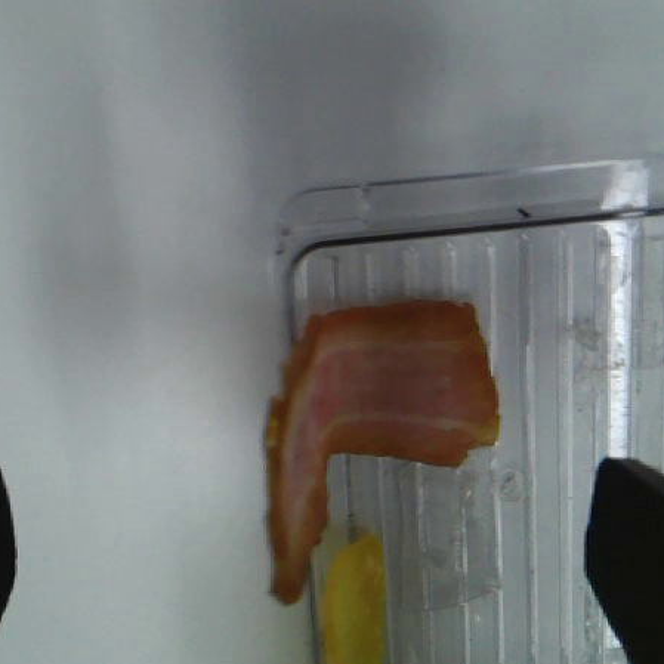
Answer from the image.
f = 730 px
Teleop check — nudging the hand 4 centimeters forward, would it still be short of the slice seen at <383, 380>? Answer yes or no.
Yes.
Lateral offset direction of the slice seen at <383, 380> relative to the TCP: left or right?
It's right for the slice seen at <383, 380>.
